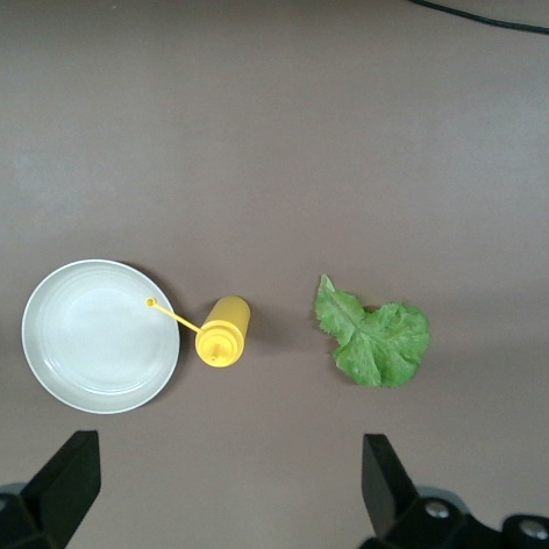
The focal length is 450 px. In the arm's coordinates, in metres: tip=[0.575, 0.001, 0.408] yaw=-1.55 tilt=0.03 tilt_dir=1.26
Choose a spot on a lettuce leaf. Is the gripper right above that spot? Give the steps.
Lettuce leaf: at (384, 342)
Where the gripper would land: (262, 293)
Offset right in the picture ≈ 0.152 m
Offset up in the picture ≈ -0.062 m
Picture right, in the arm's axes = (cos(yaw), sin(yaw)) = (cos(-1.55), sin(-1.55)) = (0.021, -1.000)
Picture up, in the arm's axes = (-sin(yaw), cos(yaw)) = (1.000, 0.021)
Move = offset right × picture right + offset up × picture up = 0.152 × (0.021, -1.000) + (-0.062) × (1.000, 0.021) = (-0.059, -0.153) m
Goal = tip + move = (0.575, 0.001) + (-0.059, -0.153) = (0.516, -0.152) m
Length of the move = √((-0.059)² + (-0.153)²) = 0.164 m
Lined up (within 0.02 m)? 0.164 ≥ 0.02, so no
